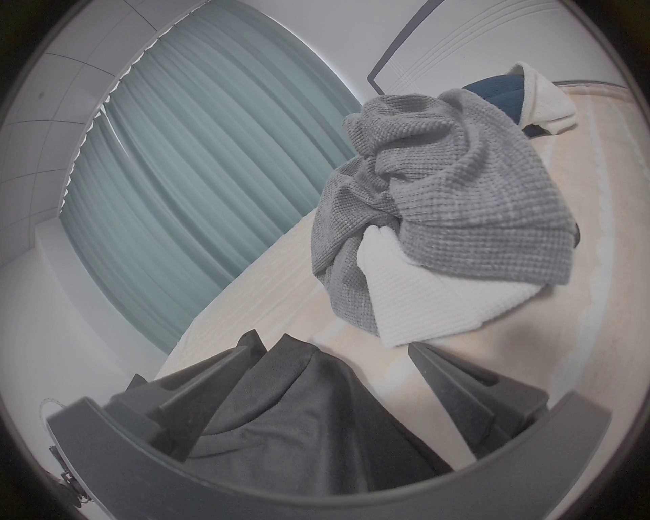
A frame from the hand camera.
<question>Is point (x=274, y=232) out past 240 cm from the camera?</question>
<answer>no</answer>
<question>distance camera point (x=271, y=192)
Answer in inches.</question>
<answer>47.5 in</answer>
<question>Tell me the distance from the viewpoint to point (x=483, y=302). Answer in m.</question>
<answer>0.060 m</answer>
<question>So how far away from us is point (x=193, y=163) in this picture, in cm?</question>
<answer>103.0 cm</answer>
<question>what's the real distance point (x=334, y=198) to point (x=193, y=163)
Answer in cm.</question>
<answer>149.3 cm</answer>
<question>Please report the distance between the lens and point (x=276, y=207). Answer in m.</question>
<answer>1.250 m</answer>
